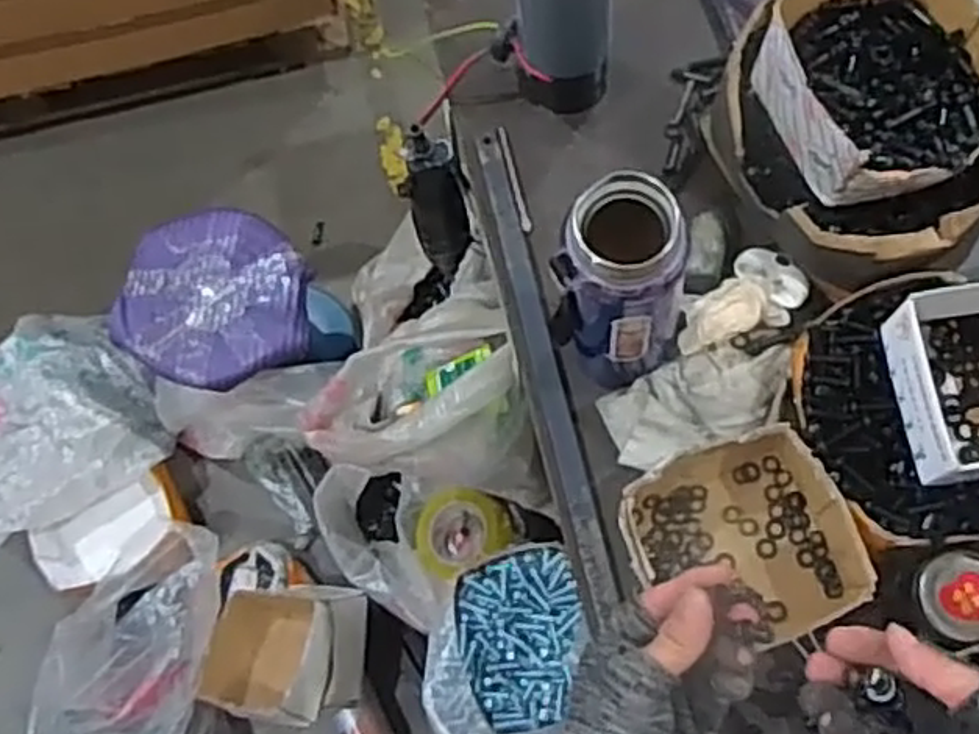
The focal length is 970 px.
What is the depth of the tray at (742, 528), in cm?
68.6
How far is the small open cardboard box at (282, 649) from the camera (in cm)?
118.2
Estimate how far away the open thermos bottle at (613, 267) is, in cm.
65.9
